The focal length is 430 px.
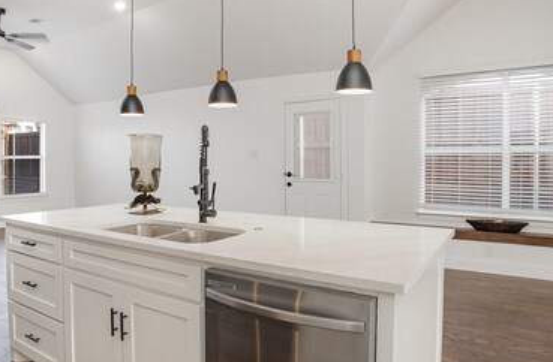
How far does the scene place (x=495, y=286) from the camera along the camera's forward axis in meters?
4.59

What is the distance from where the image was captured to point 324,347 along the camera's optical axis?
144cm

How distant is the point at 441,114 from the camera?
5546 millimetres

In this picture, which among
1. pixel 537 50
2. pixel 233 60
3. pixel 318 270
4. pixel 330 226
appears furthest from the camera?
pixel 233 60

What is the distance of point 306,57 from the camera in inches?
218

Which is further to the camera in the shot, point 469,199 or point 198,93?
point 198,93

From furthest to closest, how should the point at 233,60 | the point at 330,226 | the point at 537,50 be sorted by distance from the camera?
the point at 233,60
the point at 537,50
the point at 330,226

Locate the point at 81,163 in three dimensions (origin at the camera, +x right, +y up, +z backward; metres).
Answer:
(-4.01, 0.35, -8.35)

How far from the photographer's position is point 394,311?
4.53 feet

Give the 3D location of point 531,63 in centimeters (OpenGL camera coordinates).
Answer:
(270, 128, -500)

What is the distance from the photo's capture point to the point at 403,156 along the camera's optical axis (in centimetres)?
574

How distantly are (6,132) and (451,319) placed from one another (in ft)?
24.7

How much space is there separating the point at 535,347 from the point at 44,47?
750cm

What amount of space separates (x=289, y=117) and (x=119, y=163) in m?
3.67

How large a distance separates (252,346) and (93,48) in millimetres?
6182

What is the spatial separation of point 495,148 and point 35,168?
25.0ft

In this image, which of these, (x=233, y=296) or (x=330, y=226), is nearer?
(x=233, y=296)

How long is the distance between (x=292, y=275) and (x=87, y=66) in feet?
22.0

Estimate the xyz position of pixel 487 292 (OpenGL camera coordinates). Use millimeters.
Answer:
(1943, -1038, -4392)

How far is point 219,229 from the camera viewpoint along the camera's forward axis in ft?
7.62

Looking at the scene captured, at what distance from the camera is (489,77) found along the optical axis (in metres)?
5.27

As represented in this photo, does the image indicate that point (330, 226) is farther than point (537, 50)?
No

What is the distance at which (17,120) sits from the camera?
7358mm
